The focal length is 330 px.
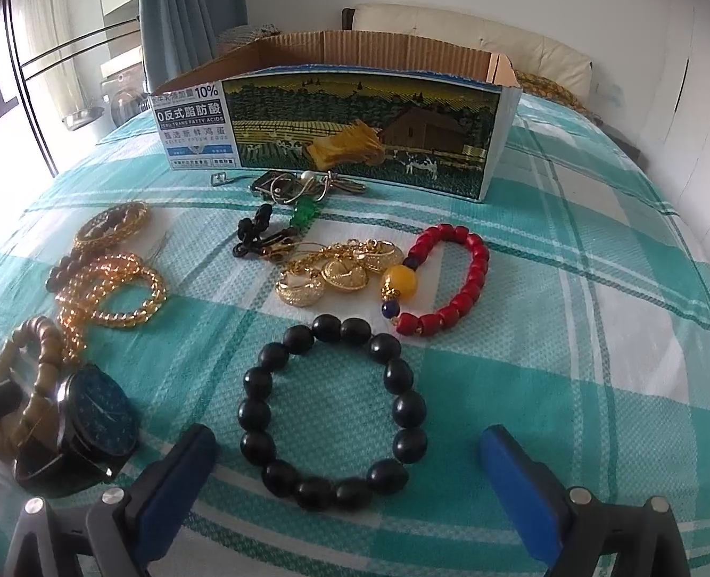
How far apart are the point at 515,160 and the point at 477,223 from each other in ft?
0.440

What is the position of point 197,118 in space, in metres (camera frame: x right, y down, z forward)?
(-0.123, -0.142, 0.216)

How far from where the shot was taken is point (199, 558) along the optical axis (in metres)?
0.074

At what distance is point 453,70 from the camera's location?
0.298m

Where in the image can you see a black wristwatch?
(86, 431)

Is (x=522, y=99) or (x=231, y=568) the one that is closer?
(x=231, y=568)

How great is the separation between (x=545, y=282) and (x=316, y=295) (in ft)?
0.416

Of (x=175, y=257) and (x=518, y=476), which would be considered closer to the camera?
(x=518, y=476)

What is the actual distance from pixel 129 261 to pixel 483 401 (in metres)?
0.210

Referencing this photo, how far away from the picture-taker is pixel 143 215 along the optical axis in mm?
201

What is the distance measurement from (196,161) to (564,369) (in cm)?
30.7

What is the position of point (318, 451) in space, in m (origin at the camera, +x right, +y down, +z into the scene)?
(-0.013, 0.058, 0.106)

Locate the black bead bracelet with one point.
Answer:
(333, 415)

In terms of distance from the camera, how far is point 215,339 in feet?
0.452

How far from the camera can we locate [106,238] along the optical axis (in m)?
0.183

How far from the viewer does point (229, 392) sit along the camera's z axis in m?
0.121

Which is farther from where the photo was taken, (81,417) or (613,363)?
(613,363)

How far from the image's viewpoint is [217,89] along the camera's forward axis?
0.193m

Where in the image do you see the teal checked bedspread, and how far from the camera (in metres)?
[565, 388], 0.120 metres

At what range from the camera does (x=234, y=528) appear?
84mm

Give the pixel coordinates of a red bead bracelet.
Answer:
(451, 282)

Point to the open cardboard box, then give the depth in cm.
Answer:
(352, 122), 19.7 cm
